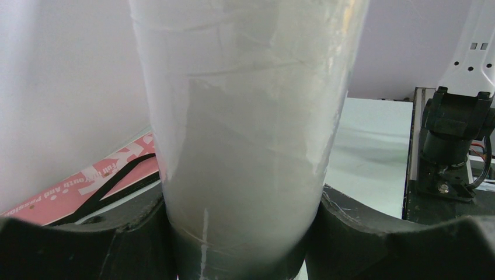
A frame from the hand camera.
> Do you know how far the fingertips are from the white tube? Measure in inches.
around 4 inches
